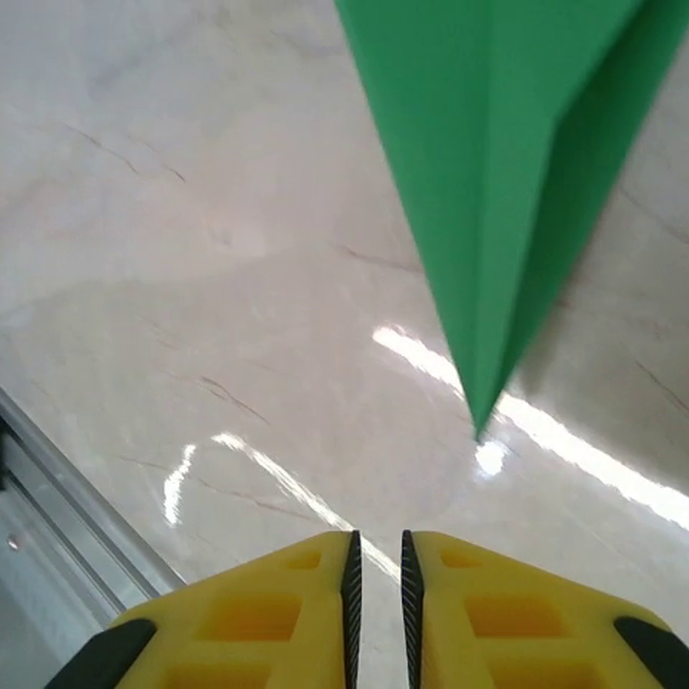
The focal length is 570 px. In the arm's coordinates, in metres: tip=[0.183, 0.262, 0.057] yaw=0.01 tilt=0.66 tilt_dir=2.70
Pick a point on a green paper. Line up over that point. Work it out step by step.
Green paper: at (511, 104)
Going straight down, the gripper lands at: (500, 462)
Gap right in the picture ≈ 0.004 m
Gap up in the picture ≈ 0.078 m
Picture right, in the arm's axes = (cos(yaw), sin(yaw)) = (cos(0.01), sin(0.01)) = (1.000, 0.010)
Picture up, in the arm's axes = (-sin(yaw), cos(yaw)) = (-0.010, 1.000)
Move = gap right * picture right + gap up * picture up = 0.004 * (1.000, 0.010) + 0.078 * (-0.010, 1.000) = (0.003, 0.078) m
New position = tip + move = (0.183, 0.262) + (0.003, 0.078) = (0.186, 0.340) m
Distance to move = sqrt(0.003^2 + 0.078^2) = 0.078 m
Lined up before the move (within 0.02 m)? 0.078 >= 0.02, so no
